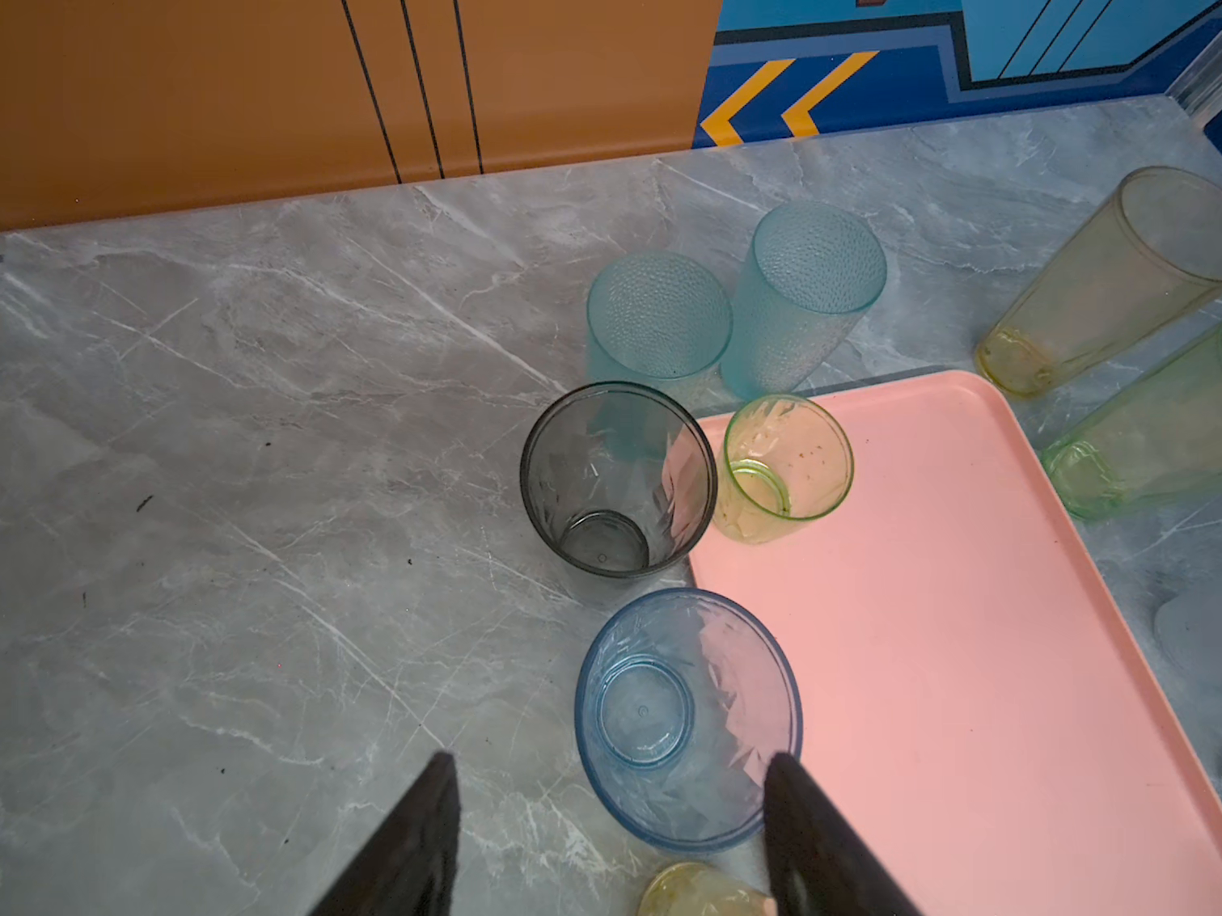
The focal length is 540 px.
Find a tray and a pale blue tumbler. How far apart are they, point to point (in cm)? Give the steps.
Tray: pixel (1001, 756), depth ≈ 32.8 cm
Pale blue tumbler: pixel (813, 277), depth ≈ 30.8 cm
Gap in the image plane ≈ 29.0 cm
Depth gap = 32.8 - 30.8 = 2.0 cm
Total distance = sqrt(gap in the image plane^2 + depth gap^2) = sqrt(29.0^2 + 2.0^2) = 29.1 cm
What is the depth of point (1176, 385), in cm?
30.3
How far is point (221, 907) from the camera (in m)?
0.275
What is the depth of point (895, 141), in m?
0.528
